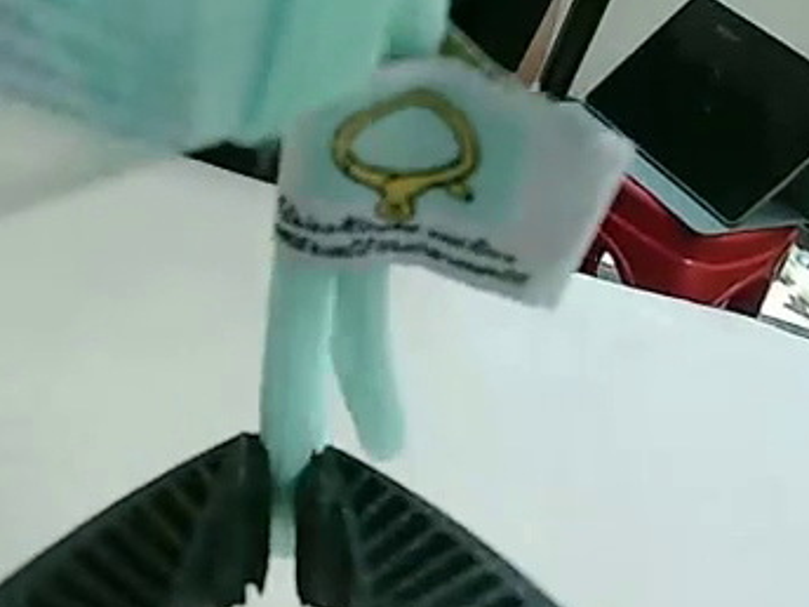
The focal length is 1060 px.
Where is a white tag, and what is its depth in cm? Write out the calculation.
Position in the image: (476, 179)
Opposite edges: (434, 269), (473, 68)
Size in the image = √((473 − 434)² + (269 − 68)²) = 205 px
Real size ≈ 2.5 cm
Distance from the camera = focal length × real size ÷ size in the image = 1060 × 2.5 ÷ 205 = 12.9 cm
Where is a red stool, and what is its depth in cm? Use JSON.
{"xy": [727, 269], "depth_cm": 120.2}
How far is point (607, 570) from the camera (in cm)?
31.5
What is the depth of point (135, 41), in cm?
10.8
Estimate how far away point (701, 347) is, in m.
0.422
